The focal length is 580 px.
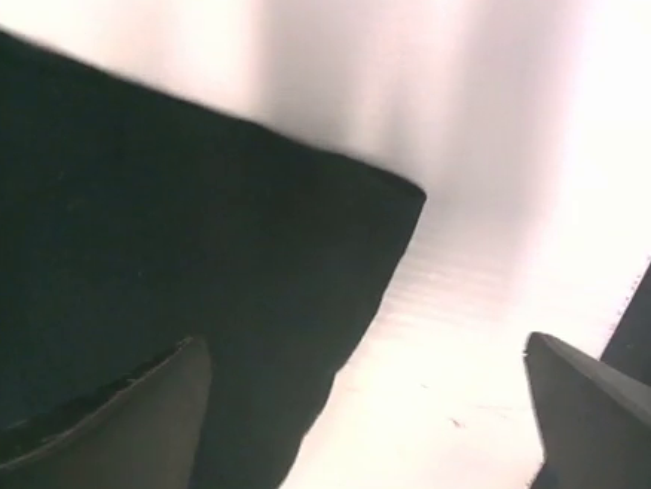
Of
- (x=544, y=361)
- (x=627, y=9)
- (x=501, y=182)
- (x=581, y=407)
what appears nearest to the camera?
(x=581, y=407)

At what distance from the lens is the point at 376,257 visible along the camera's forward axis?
8.01 inches

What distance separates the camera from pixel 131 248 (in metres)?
0.235

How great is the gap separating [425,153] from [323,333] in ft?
0.278

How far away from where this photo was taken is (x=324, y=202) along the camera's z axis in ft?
0.656

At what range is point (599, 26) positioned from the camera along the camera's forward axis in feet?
0.510

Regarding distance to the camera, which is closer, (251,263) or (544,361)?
(544,361)

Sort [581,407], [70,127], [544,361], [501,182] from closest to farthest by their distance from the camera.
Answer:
[581,407]
[544,361]
[501,182]
[70,127]

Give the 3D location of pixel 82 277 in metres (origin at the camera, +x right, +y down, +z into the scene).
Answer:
(-0.101, 0.014, 0.249)

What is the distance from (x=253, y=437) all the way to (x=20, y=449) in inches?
7.85

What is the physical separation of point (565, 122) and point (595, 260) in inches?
1.90

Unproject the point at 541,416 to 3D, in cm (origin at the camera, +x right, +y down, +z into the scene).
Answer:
(5.1, 4.1, 13.1)

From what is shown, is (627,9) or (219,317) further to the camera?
(219,317)

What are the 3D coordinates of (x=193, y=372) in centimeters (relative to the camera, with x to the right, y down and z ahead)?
(-3.1, 3.0, 13.9)

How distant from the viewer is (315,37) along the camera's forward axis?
179 mm

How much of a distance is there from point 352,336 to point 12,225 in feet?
0.475

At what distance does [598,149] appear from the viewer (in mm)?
170

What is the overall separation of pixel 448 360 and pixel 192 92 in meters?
0.134

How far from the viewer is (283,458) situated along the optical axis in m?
0.273

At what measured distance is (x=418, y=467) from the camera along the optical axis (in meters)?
0.254

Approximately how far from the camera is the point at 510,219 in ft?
0.615

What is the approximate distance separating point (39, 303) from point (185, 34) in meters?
0.144

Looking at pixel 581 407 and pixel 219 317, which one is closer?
pixel 581 407
